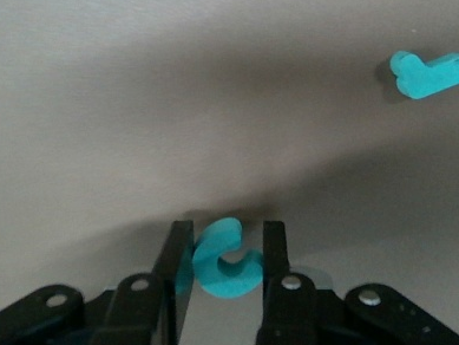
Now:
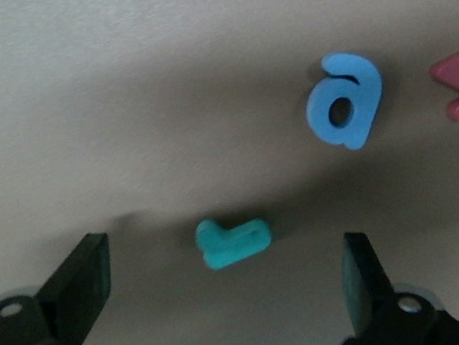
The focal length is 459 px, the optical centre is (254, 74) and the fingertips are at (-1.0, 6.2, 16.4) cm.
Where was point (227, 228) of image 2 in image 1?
[426, 60]
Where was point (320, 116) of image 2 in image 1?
out of view
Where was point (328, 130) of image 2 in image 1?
out of view
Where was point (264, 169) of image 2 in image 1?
out of view
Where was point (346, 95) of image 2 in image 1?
out of view
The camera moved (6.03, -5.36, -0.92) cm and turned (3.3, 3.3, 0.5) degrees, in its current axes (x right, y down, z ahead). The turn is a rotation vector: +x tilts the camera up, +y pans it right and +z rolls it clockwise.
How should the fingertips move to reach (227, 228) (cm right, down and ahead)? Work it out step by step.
In image 1: (426, 60)
Lens distortion: small
With the camera's turn undone = (426, 60) rotated by (-3.3, -3.3, -0.5) degrees = (396, 85)
Disparity in x = 396 - 227 = 169 px
Pixels from centre = 396 - 254 = 142 px
Depth = (focal length * move right - pixels from centre * move ahead) / disparity = (459 * 6.03 - 142 * (-0.92)) / 169 = (2767.77 - (-130.64)) / 169 = 2898.41 / 169 = 17.2 cm
Right of the camera = (x - centre x) * depth / focal length = (227 - 254) * 17.2 / 459 = -1.0 cm
Down from the camera = (y - centre y) * depth / focal length = (228 - 74) * 17.2 / 459 = 5.8 cm
From the fingertips = (right, down, depth) - fingertips = (-1.0, 5.8, 17.2) - (-1.0, 6.2, 16.4) = (0.0, -0.4, 0.8) cm
Would the fingertips close on that exact spot? maybe
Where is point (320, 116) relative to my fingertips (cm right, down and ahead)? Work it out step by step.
In image 1: out of view, so can't triangulate
Estimated depth ≈ 16.3 cm
Right of the camera = (x - centre x) * depth / focal length = (320 - 254) * 16.3 / 459 = 2.3 cm
Down from the camera = (y - centre y) * depth / focal length = (116 - 74) * 16.3 / 459 = 1.5 cm
From the fingertips = (right, down, depth) - fingertips = (2.3, 1.5, 16.3) - (-1.0, 6.2, 16.4) = (3.3, -4.7, -0.1) cm
Would the fingertips close on that exact spot? no
